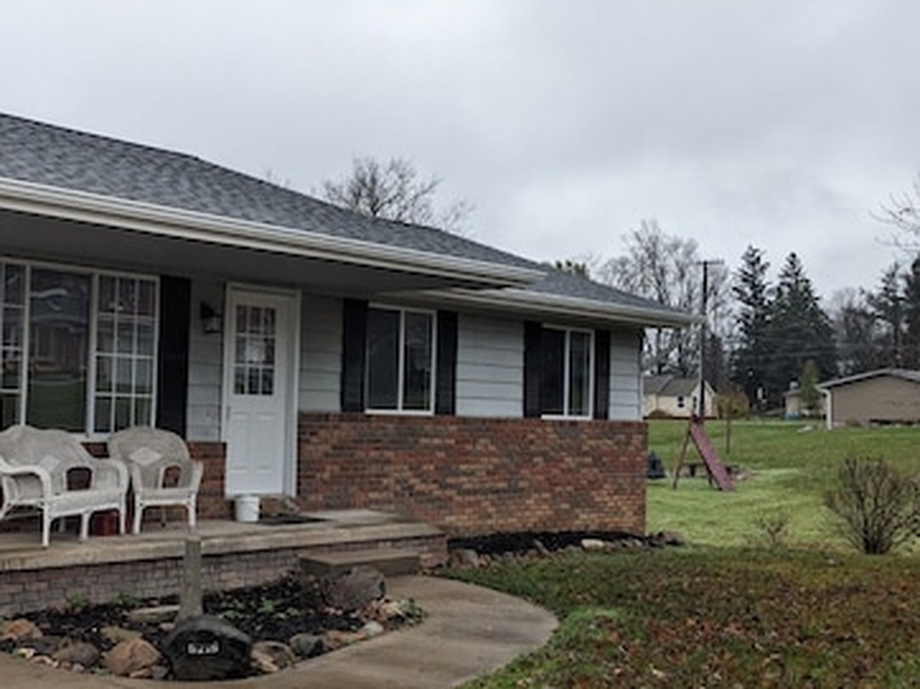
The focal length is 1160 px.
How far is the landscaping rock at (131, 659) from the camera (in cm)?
651.2
